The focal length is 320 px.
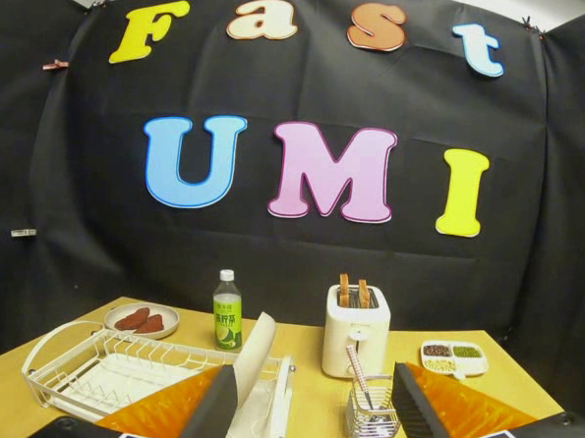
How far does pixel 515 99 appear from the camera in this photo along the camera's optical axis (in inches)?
33.98

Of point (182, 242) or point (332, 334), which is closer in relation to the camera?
point (332, 334)

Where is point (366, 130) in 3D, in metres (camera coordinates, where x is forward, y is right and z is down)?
(0.881, 0.207, -0.297)

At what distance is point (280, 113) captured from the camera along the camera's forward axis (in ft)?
2.90

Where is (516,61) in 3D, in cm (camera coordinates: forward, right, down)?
(85.6, 82.1, -71.8)

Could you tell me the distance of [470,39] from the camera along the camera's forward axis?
2.823ft

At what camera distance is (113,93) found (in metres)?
0.89

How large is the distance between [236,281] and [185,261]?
6.72 inches

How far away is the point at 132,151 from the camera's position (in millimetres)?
899

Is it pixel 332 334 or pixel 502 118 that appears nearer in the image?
pixel 332 334

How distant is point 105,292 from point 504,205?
139.9cm

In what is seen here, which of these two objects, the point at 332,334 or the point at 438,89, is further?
the point at 438,89

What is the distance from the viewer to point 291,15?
872mm

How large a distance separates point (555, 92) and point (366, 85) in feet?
2.49

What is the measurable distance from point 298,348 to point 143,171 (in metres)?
0.72

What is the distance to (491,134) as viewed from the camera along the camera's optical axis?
2.860ft

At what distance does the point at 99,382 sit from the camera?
0.44 m

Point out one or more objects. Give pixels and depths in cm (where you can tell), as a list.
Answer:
- small wire mesh basket (370, 418)
- white toaster (356, 330): 53.4 cm
- small divided tray (454, 356): 58.4 cm
- white wire dish rack (106, 369)
- green-labelled bottle (227, 312): 63.3 cm
- pale round plate (257, 355)
